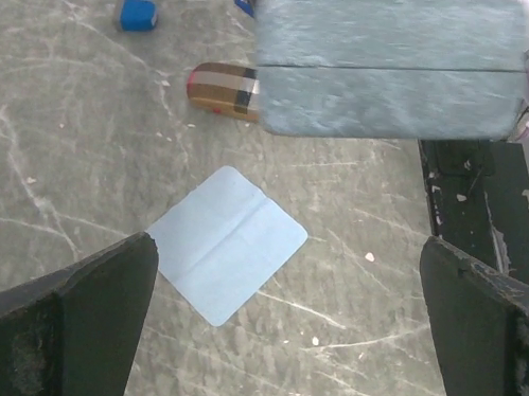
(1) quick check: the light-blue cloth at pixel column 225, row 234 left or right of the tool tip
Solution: left
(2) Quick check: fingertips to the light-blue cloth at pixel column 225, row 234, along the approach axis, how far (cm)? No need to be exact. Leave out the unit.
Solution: 19
